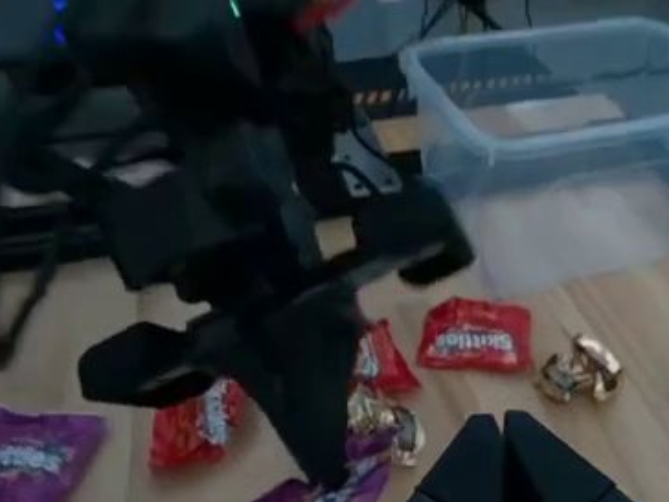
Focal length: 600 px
Starting from the red packet near x=476, y=339, which way in the image do you go to reach the purple packet near x=19, y=466: up or down?

down

Determine if the red packet near x=476, y=339 sits right or left of the purple packet near x=19, y=466 in the picture.

right

Considering the gripper fingers open to 6 cm, is the red packet near x=476, y=339 narrow enough to fit between them? (yes/no)

no

